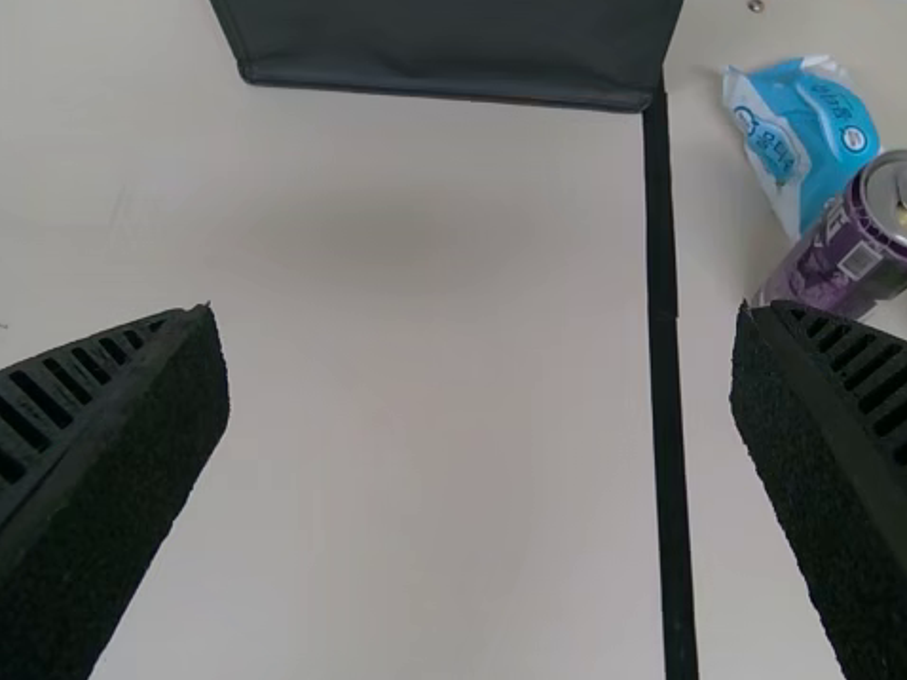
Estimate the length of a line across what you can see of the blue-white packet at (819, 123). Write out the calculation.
Physical size: about 7.8 cm
Edges: (750, 158), (862, 102)
Size in the image = sqrt((862 - 750)^2 + (158 - 102)^2) = 125 px
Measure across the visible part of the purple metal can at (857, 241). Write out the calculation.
Physical size: about 5.1 cm
Edges: (826, 211), (906, 287)
Size in the image = sqrt((906 - 826)^2 + (287 - 211)^2) = 110 px
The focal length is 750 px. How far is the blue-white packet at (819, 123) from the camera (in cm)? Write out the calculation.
Distance from the camera = focal length * physical size / size in the image = 750 * 7.8 / 125 = 46.8 cm
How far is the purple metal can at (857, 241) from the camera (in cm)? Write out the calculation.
Distance from the camera = focal length * physical size / size in the image = 750 * 5.1 / 110 = 34.8 cm
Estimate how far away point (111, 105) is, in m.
0.502
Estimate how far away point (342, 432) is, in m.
0.423
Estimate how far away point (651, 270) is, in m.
0.481
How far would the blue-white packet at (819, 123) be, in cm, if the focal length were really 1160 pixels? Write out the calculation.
Distance from the camera = focal length * physical size / size in the image = 1160 * 7.8 / 125 = 72.4 cm
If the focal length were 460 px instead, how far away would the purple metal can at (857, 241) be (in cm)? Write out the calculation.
Distance from the camera = focal length * physical size / size in the image = 460 * 5.1 / 110 = 21.3 cm
